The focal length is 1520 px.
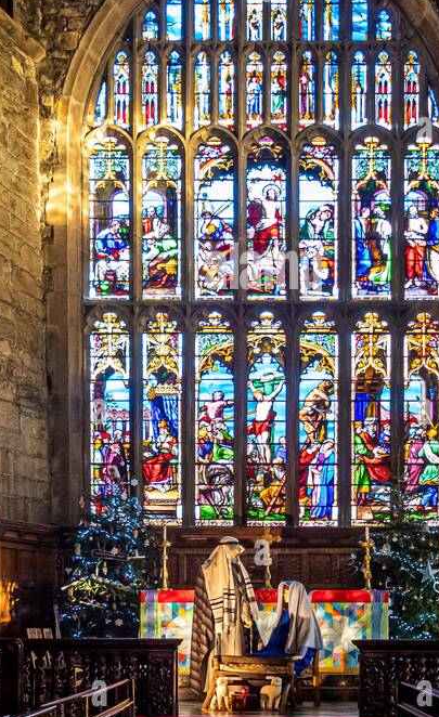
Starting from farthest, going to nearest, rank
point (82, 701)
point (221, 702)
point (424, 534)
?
point (424, 534)
point (221, 702)
point (82, 701)

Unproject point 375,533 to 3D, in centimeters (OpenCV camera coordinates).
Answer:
(167, 188, 1632)

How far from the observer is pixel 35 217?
1696cm

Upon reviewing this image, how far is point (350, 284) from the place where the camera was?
1751 cm

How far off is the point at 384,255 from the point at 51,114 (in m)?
4.14

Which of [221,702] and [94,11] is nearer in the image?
[221,702]

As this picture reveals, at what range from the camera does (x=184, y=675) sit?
50.0 ft

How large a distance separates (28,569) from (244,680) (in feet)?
12.4

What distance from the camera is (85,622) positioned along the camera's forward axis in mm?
15268

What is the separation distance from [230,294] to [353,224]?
5.42ft

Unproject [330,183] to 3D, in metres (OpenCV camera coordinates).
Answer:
(1.30, -2.05, 17.77)

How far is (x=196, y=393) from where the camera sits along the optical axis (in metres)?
17.5

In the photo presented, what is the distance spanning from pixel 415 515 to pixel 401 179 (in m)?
3.93

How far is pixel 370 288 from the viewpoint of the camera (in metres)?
17.5

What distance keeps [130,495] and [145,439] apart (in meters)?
1.03

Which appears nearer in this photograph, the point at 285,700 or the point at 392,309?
the point at 285,700

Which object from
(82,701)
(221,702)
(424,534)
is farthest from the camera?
(424,534)

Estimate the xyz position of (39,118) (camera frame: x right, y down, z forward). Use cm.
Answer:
(-204, -272, 1726)

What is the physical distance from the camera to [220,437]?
17.4m

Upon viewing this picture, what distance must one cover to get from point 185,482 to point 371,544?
2.57 meters

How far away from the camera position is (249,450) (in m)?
17.4

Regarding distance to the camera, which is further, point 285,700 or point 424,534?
point 424,534

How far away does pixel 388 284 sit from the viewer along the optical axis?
17513 mm
